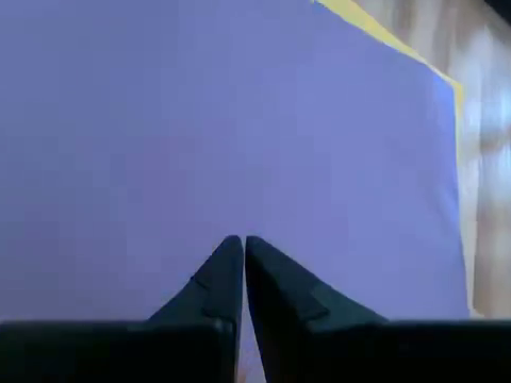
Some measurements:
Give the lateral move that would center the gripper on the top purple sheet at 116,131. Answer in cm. left by 5.6
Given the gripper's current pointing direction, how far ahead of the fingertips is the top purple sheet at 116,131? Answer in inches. 2.6
